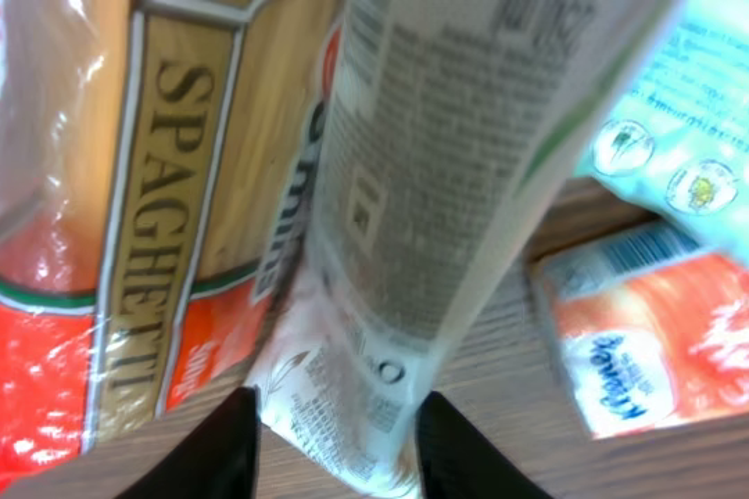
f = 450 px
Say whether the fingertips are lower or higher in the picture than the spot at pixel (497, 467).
In the picture, the fingertips appear higher than the spot at pixel (497, 467).
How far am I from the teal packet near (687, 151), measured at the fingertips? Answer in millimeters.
Close to 93 mm.
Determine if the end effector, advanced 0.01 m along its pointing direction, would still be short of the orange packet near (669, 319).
Yes.
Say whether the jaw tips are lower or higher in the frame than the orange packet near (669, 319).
In the frame, the jaw tips appear lower than the orange packet near (669, 319).
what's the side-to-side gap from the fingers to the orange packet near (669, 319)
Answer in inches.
For the orange packet near (669, 319): 3.3 in right.
